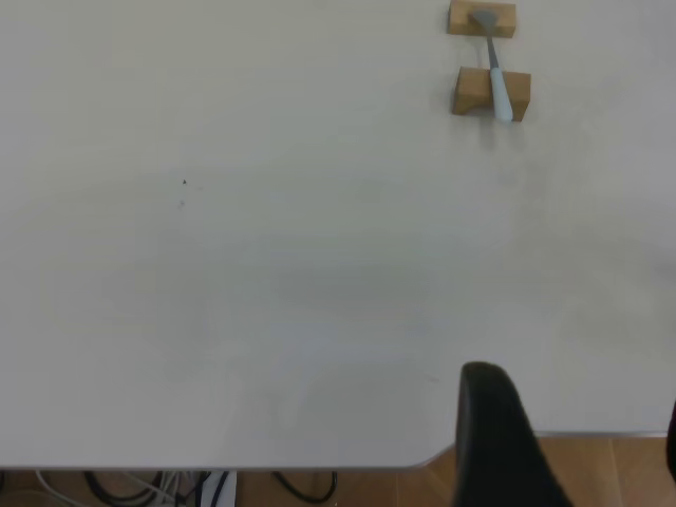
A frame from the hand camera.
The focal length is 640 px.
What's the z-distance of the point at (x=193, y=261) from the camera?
approximately 0.519 meters
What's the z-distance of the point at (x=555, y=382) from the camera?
approximately 0.474 meters
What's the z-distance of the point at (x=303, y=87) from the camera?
approximately 0.591 meters
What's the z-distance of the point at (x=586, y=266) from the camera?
approximately 0.512 meters
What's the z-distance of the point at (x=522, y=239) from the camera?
approximately 0.523 meters
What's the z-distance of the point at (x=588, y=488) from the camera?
approximately 1.207 meters
